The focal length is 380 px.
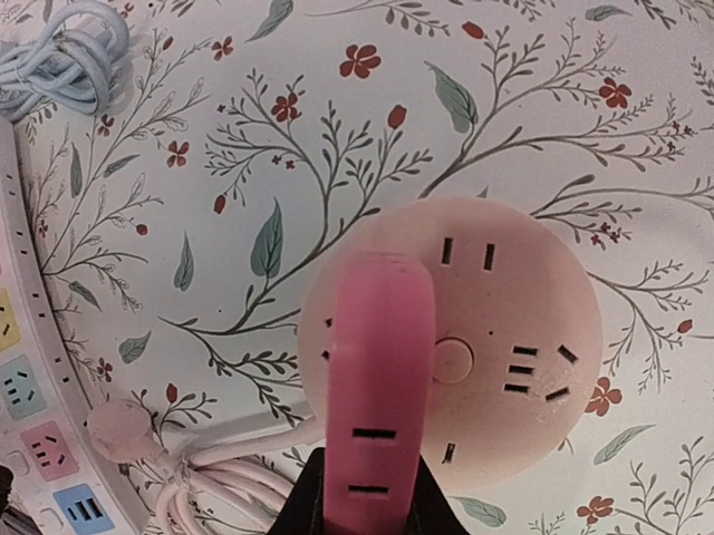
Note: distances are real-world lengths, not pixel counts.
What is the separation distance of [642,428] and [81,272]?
299 millimetres

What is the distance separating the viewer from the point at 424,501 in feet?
0.214

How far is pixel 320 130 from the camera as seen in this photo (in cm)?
14.4

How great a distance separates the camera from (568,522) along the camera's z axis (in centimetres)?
13.3

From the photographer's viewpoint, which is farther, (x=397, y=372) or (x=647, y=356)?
(x=647, y=356)

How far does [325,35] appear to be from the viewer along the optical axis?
0.460ft

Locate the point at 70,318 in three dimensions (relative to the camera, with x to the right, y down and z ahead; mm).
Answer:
(-178, 33, 188)

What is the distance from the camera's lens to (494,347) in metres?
0.109

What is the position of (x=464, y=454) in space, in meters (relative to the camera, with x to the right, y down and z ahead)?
(0.035, 0.063, 0.113)

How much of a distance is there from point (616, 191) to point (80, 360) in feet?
0.964

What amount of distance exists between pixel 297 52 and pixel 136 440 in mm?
200

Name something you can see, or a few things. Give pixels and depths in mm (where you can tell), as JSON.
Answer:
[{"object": "light blue cable", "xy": [56, 50]}, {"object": "round pale-pink socket", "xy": [502, 336], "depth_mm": 108}, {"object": "bright pink plug", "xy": [379, 369], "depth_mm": 57}]

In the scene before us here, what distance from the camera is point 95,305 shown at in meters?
0.181

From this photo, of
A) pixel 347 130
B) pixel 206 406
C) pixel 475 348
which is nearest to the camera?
pixel 475 348

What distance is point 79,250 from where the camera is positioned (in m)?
0.181

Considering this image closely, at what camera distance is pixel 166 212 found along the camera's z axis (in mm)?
164

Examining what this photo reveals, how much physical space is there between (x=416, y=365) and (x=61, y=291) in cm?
23.5

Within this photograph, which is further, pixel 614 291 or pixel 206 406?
pixel 206 406
